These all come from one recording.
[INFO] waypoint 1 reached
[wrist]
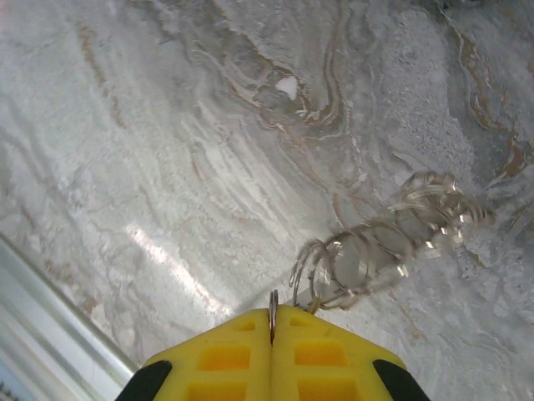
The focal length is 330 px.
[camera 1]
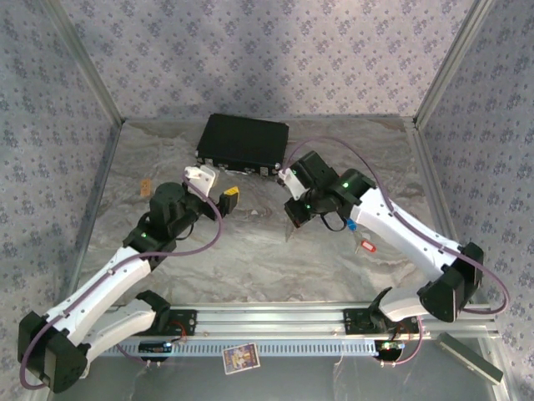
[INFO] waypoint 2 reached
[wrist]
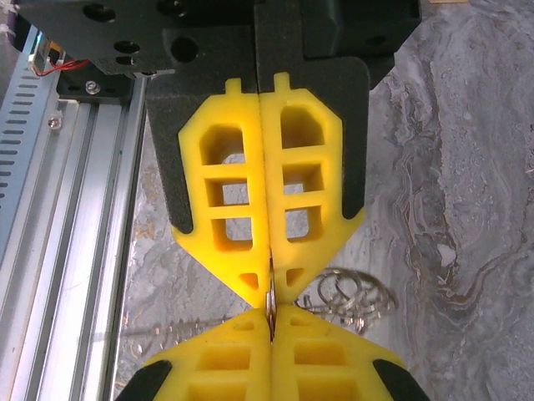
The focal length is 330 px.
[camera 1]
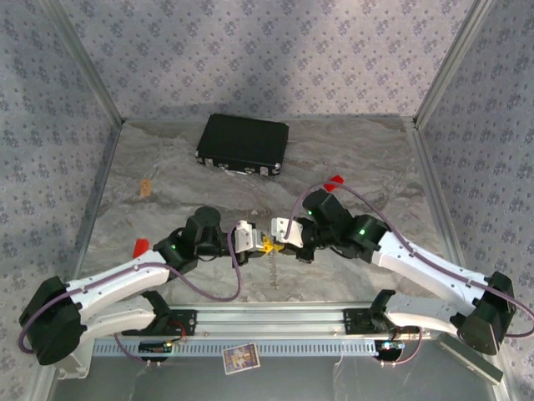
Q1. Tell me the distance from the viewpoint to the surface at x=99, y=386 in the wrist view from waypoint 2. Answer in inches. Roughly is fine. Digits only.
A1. 9

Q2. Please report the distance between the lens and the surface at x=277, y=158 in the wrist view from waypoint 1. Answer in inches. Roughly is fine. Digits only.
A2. 12

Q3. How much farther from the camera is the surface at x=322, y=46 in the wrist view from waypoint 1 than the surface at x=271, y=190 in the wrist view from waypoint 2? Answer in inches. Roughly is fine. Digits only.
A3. 8

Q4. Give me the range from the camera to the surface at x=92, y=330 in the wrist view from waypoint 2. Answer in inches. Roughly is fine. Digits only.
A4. 10

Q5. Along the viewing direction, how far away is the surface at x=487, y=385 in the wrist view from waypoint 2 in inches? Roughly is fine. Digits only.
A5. 11

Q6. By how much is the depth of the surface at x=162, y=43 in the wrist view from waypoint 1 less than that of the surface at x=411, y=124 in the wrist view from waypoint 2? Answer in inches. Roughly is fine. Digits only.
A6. 2

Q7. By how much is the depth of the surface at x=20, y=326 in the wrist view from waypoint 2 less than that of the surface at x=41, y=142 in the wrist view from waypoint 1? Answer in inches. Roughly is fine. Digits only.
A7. 3

